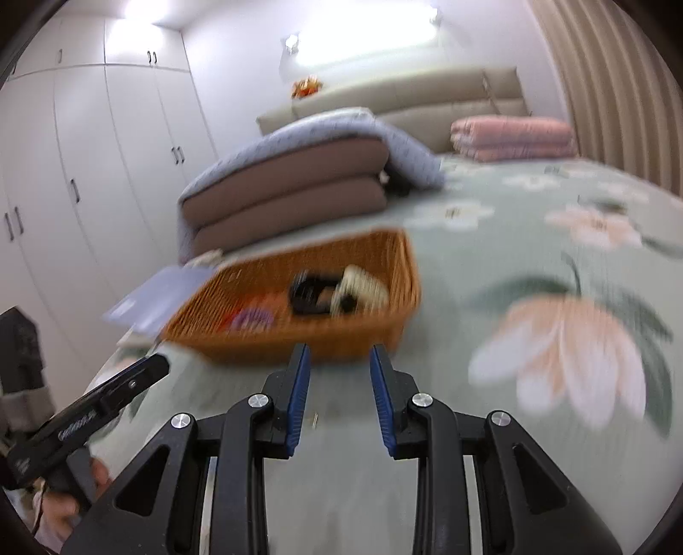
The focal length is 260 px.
what is distance between the point at (420, 121) and the bed @ (512, 264)
A) 117 inches
B) 236 inches
C) 59 inches
C)
Is the camera closer to the point at (252, 360) than to the point at (551, 351)?
A) Yes
B) No
B)
hey which is further back, the bed @ (512, 264) or the point at (422, 443)
A) the point at (422, 443)
B) the bed @ (512, 264)
B)
What's the camera's distance to the point at (537, 211)?
A) 5 inches
B) 28 inches
C) 16 inches
D) 9 inches
C)
Depth of the point at (456, 202) from the viewer?
A) 22 inches
B) 12 inches
C) 7 inches
A)
At what distance from the camera does the point at (420, 121) appear?
A) 109 inches
B) 26 inches
C) 222 inches
D) 53 inches
D)
Looking at this photo, what's the depth of the point at (283, 394)?
A) 3 inches
B) 6 inches
A)
